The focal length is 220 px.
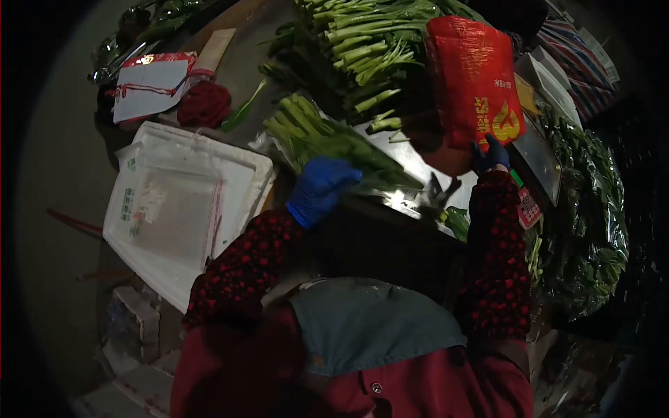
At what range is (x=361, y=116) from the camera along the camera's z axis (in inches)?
21.04

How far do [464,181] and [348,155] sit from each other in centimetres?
37.7

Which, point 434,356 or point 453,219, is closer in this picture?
point 434,356

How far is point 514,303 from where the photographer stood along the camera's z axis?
7.63 inches

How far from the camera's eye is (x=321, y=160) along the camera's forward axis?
0.382 metres

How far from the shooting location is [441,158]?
0.590 meters

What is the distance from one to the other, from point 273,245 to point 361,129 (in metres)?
0.393

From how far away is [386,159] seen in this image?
0.402 m

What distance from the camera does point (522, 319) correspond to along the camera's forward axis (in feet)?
0.585

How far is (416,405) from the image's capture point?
12.6cm

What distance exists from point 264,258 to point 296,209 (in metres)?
0.091

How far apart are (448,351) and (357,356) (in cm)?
9.6

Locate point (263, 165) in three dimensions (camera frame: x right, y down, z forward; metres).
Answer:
(-0.188, -0.132, 0.469)

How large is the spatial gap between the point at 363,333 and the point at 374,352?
2.9 cm

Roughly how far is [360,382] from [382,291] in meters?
0.168

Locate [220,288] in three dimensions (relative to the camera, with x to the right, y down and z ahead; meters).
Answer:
(-0.176, 0.096, 0.262)

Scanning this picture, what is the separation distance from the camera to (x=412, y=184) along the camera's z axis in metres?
0.391

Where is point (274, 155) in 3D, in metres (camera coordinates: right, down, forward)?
(-0.177, -0.171, 0.520)

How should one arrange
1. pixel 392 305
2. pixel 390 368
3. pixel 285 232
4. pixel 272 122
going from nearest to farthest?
pixel 390 368 < pixel 392 305 < pixel 285 232 < pixel 272 122

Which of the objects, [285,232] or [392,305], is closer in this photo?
[392,305]

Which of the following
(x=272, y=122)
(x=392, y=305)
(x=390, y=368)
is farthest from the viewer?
(x=272, y=122)

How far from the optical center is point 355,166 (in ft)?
1.213
